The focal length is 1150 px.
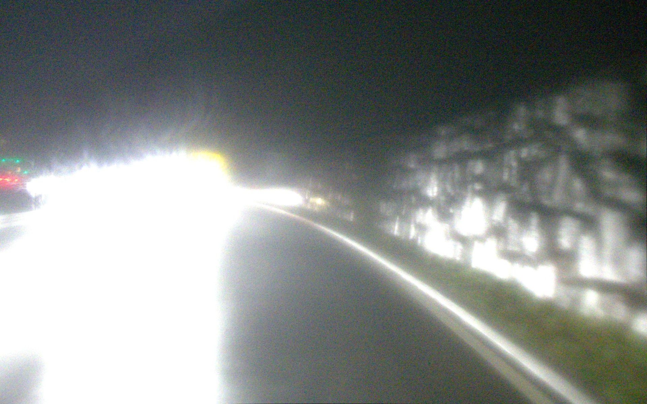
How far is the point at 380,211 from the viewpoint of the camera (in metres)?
33.3

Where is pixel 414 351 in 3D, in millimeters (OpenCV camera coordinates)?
(839, 1375, 10389)

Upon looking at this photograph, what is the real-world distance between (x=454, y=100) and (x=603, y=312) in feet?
107

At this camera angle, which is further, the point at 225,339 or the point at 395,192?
the point at 395,192

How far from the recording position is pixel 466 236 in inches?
779

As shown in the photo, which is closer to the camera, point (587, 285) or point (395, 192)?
point (587, 285)

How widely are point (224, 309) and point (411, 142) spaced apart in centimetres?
1707

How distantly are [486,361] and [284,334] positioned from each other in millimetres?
2378

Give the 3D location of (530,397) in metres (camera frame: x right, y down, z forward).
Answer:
(1.48, 1.41, 8.18)

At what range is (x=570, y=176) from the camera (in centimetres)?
1299

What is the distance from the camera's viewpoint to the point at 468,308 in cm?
1315

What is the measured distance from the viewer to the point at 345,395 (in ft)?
26.9

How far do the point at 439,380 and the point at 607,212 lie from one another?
11.1 ft

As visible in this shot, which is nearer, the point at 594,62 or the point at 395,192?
the point at 594,62

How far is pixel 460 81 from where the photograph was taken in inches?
1674

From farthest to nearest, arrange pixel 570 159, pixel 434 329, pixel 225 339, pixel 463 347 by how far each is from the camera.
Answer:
pixel 570 159
pixel 434 329
pixel 225 339
pixel 463 347

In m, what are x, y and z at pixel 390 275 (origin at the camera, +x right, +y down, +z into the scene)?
(1.11, 1.25, 18.52)

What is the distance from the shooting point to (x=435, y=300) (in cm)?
1485

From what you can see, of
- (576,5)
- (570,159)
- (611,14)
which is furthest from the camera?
(576,5)

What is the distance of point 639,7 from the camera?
22.9 meters

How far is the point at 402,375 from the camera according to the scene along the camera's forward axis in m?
9.13

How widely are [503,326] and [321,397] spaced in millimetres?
3860

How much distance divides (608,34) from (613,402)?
1920cm
